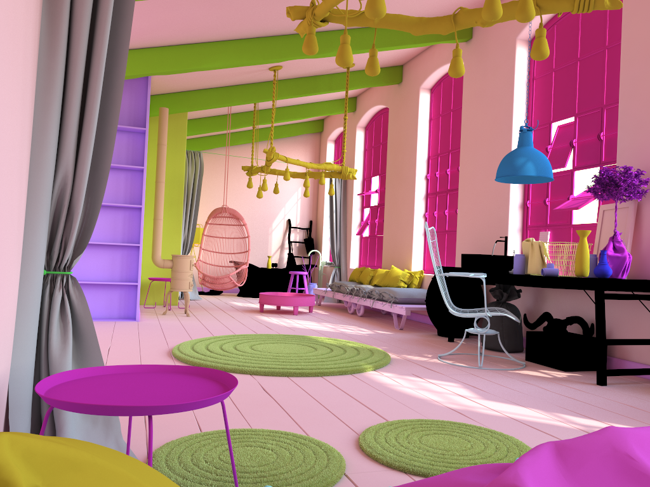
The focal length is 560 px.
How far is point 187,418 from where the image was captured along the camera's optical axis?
2920mm

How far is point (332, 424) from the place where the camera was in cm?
295

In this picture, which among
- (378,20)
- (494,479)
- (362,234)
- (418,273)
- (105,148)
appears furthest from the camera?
(362,234)

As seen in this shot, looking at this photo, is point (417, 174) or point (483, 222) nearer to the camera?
point (483, 222)

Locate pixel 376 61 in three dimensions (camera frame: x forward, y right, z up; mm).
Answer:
(3652, 332, 1226)

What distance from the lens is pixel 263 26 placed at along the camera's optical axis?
20.2ft

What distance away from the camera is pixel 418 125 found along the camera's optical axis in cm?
871

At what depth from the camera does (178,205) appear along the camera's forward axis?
907 cm

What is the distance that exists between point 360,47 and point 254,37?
1.30 metres

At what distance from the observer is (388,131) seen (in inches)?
382

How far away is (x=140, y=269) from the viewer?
22.3 ft

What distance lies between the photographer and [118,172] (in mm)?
6942

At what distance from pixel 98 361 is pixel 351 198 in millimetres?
9108

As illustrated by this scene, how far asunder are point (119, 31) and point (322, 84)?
6.61 m

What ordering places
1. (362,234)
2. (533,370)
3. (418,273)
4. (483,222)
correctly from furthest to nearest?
(362,234) > (418,273) > (483,222) > (533,370)

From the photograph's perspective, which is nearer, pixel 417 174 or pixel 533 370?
pixel 533 370

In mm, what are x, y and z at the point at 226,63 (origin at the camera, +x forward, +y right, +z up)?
(6370, -1117, 2117)

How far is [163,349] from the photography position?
4.95m

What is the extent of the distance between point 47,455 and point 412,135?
8687 millimetres

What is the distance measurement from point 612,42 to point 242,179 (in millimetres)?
8613

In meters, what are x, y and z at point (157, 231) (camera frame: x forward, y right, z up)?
(7.58, -2.26, 0.25)

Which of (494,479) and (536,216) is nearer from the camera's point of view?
(494,479)

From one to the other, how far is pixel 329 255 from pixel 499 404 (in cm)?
943
